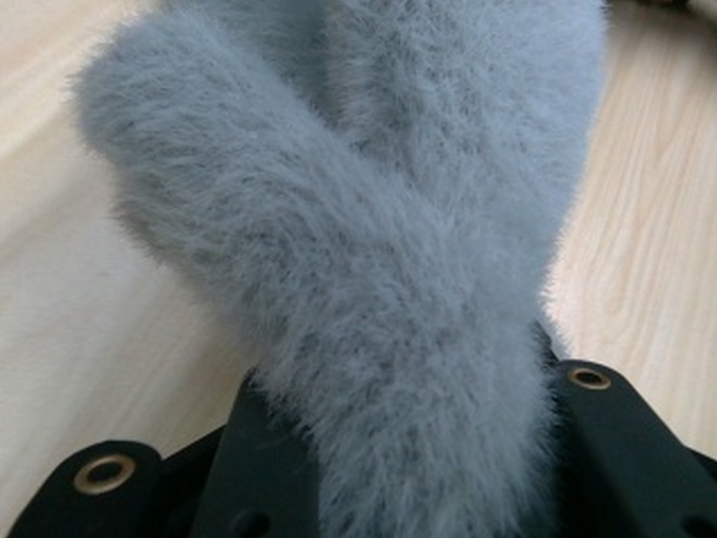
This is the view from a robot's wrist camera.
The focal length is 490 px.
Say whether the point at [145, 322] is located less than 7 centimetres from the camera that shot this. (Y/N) N
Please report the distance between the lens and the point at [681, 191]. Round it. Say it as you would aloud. Twenty-five centimetres
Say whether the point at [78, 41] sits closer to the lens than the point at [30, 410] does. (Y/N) N
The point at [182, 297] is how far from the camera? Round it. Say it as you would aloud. Sixteen centimetres
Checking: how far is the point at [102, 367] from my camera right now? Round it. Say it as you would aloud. Fifteen centimetres
